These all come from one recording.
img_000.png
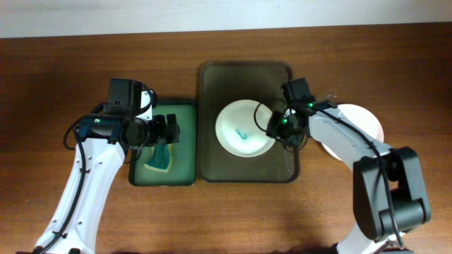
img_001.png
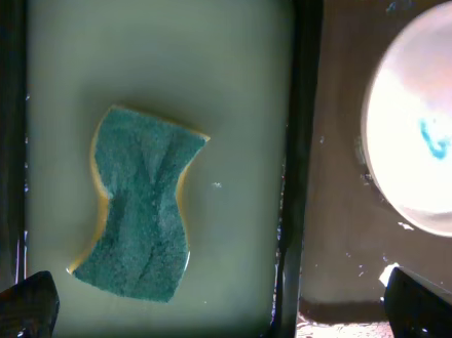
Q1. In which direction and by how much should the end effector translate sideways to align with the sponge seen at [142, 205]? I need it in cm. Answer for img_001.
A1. left: 5.4

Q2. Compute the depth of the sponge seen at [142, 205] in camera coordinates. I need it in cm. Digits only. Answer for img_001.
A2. 22.0

